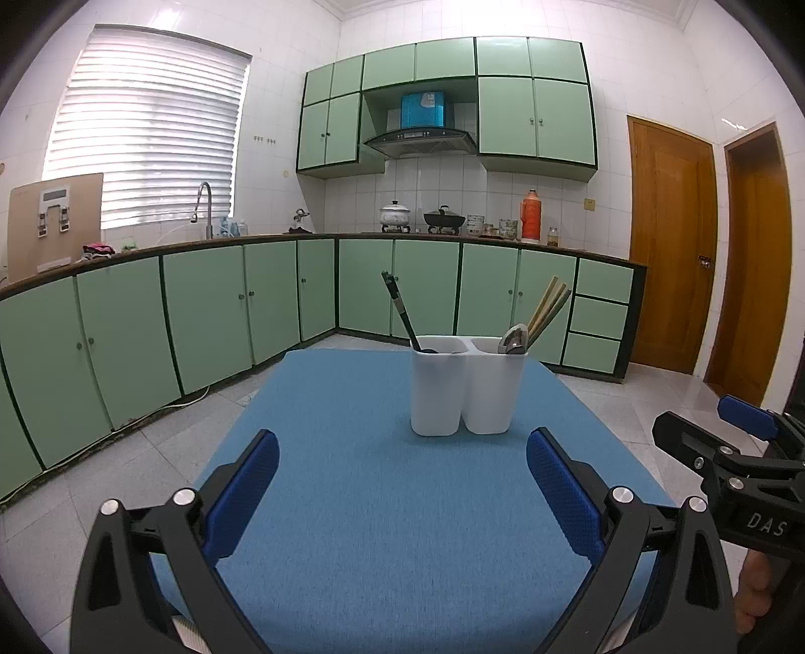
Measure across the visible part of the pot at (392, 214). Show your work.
Physical size ≈ 22.6 cm
Edge pixels: (379, 212), (410, 212)
Size in pixels = 410 - 379 = 31 px
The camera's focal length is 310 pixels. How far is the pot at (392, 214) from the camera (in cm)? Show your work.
Distance = focal length · physical size / size in pixels = 310 · 22.6 / 31 = 226.0 cm
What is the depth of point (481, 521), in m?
0.26
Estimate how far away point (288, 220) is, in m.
2.30
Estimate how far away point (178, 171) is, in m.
1.31
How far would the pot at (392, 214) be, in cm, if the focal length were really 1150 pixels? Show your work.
Distance = focal length · physical size / size in pixels = 1150 · 22.6 / 31 = 838.4 cm
